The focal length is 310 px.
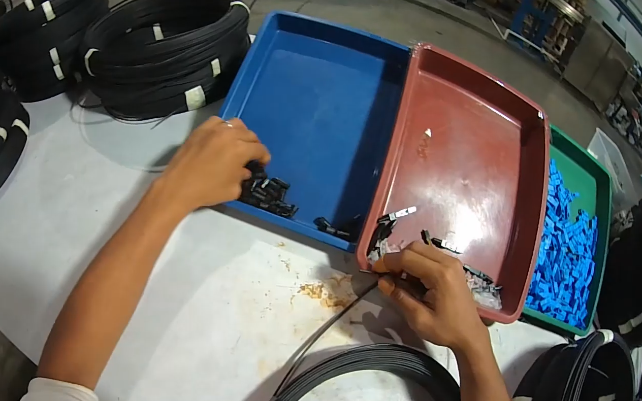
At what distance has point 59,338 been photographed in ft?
0.606

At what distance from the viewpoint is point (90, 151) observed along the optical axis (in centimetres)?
40.2

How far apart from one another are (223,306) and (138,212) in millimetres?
144

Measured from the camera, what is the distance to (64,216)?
0.332 meters

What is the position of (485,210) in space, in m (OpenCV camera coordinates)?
(0.250, 0.011, 0.425)

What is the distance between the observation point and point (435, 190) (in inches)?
16.68

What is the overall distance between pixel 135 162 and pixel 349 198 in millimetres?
316

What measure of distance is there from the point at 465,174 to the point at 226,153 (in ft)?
1.109

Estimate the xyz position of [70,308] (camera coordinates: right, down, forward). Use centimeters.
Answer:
(-21.9, 9.7, 20.0)

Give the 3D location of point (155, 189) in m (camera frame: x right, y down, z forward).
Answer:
(-0.165, -0.013, 0.283)

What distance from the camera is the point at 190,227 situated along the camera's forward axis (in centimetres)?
37.2

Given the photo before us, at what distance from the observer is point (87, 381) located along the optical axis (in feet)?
0.629

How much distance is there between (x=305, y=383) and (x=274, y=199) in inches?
9.03

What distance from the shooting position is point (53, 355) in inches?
6.91

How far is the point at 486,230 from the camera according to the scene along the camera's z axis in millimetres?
420

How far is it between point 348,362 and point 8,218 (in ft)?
1.716

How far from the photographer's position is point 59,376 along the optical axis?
0.557 feet

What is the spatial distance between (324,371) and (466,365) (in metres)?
0.149
